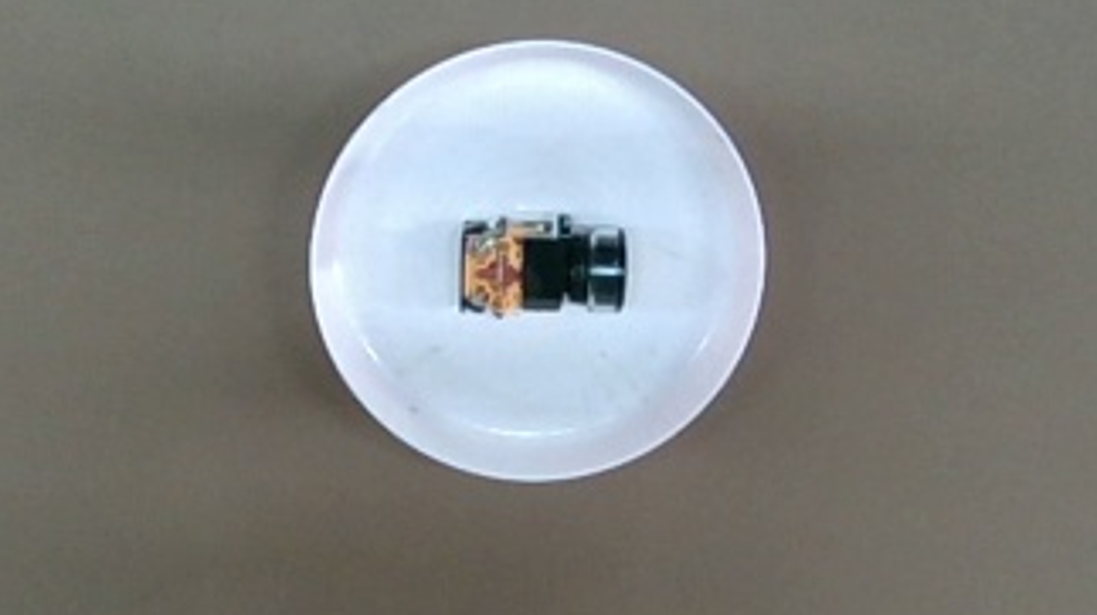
> What would you say the width of the plate is? Report lengths in centimetres. Return JSON.
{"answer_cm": 18.6}
> Tell me the distance between the camera and the plate. Report lengths in centimetres. Return JSON.
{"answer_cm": 56.0}
